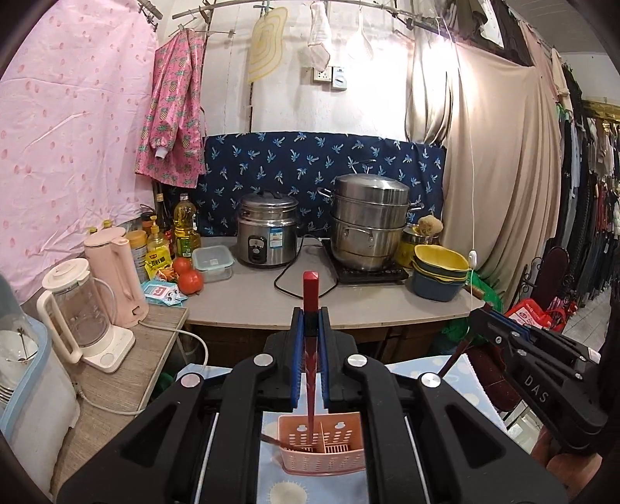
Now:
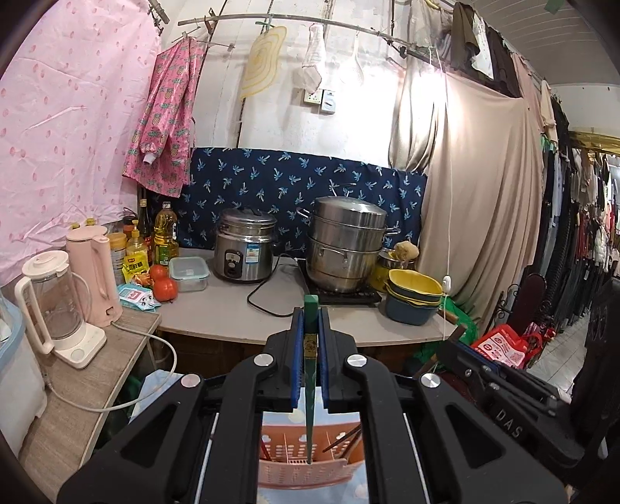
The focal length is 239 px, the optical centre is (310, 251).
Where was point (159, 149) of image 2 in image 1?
[170, 143]
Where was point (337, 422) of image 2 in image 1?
hidden
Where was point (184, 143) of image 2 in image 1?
[195, 133]
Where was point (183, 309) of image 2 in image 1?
[210, 300]
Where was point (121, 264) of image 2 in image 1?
[143, 261]
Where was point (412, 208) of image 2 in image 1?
[433, 181]
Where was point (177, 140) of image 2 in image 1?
[188, 131]
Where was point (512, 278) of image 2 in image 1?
[535, 251]
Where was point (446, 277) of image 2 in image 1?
[472, 252]
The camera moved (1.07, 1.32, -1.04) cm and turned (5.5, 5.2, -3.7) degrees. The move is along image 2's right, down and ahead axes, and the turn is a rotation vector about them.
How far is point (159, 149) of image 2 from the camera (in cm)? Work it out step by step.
Same point in image 1: (170, 143)
Lens distortion: too large to triangulate
Depth by eye ≈ 73.6 cm
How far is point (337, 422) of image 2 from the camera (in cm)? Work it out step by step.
Same point in image 1: hidden, so can't triangulate
Depth by eye ≈ 28.1 cm
